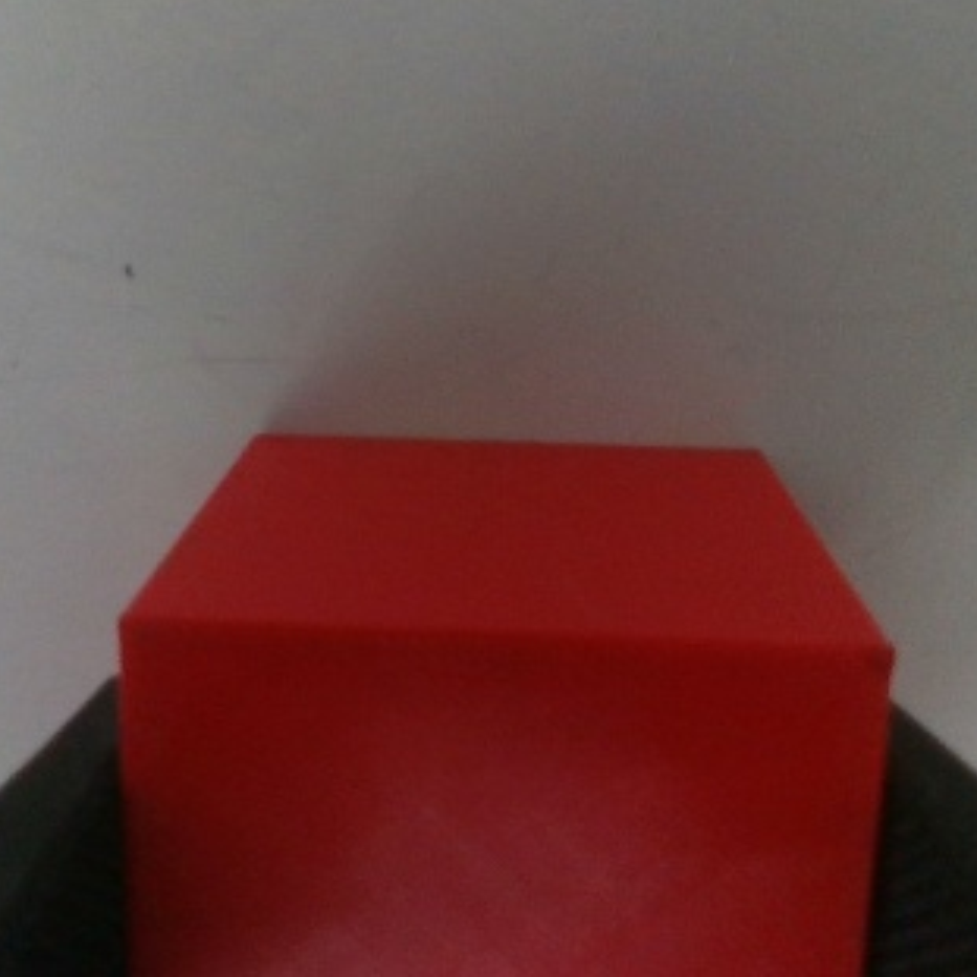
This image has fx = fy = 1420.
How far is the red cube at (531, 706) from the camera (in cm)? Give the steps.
Actual size ≈ 5.0 cm
Endpoints: (120, 706), (887, 706)
Size in the image = 887 − 120 = 767 px
Distance = focal length × actual size / size in the image = 1420 × 5.0 / 767 = 9.3 cm
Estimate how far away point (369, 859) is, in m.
0.095
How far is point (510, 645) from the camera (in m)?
0.091
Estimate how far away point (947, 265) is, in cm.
13.2
